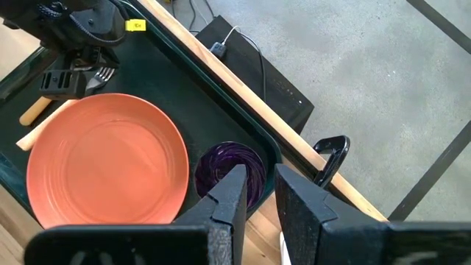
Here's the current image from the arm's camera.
What's the range from the camera to the fork at (x=104, y=73)?
(A) 42 cm (B) 9 cm (C) 91 cm (D) 19 cm

A

Tell me how to nudge the arm so it's aiming right at the fork at (x=104, y=73).
(A) 25 cm right; 1 cm up (B) 25 cm left; 1 cm up

B

